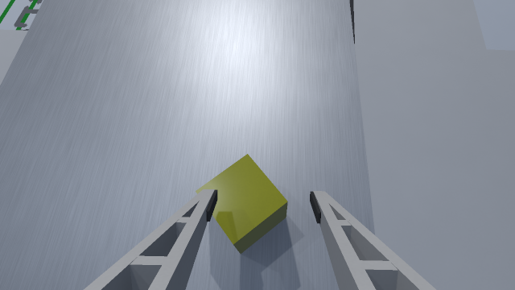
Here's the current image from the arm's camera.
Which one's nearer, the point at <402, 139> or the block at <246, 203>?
The block at <246, 203>
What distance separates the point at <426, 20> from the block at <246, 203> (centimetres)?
18.5 centimetres
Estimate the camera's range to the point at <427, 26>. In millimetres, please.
217 millimetres
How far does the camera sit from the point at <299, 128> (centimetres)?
18.7 centimetres
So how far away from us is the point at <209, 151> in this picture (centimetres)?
18.3 centimetres
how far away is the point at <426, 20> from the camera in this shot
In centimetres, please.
22.0 centimetres
